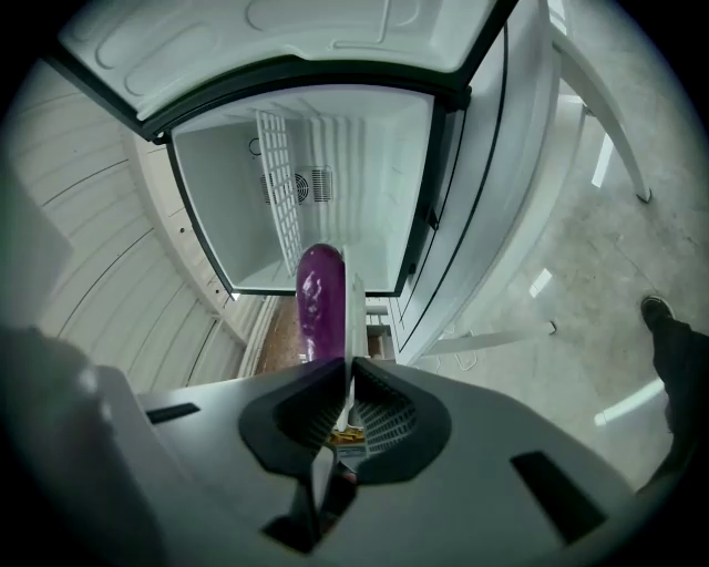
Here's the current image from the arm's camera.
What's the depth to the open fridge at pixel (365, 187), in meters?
Close to 0.431m.
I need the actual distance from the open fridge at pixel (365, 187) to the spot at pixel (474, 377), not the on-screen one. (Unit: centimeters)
It comes to 144.0cm.
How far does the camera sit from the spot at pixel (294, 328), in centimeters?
323.3cm or so.
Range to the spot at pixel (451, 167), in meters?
Its depth is about 0.216m.
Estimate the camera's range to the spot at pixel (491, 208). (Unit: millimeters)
Maybe 158mm.
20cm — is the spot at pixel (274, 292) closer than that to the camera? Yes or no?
No.
